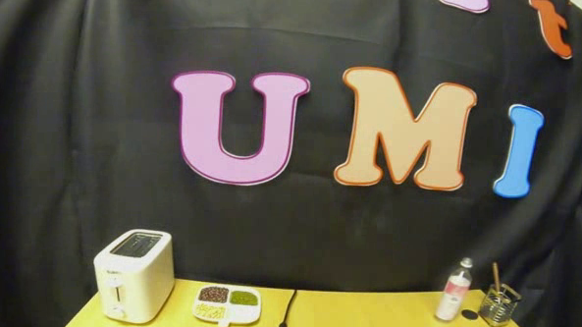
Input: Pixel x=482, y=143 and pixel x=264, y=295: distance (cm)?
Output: 70.2 centimeters
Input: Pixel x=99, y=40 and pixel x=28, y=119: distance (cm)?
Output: 30.2 centimeters
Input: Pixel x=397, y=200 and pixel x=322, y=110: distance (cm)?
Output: 29.6 centimeters
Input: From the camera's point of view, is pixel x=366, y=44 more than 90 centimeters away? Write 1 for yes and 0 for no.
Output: 0
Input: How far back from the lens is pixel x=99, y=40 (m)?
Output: 0.679 meters
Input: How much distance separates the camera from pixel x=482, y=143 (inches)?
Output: 27.0 inches
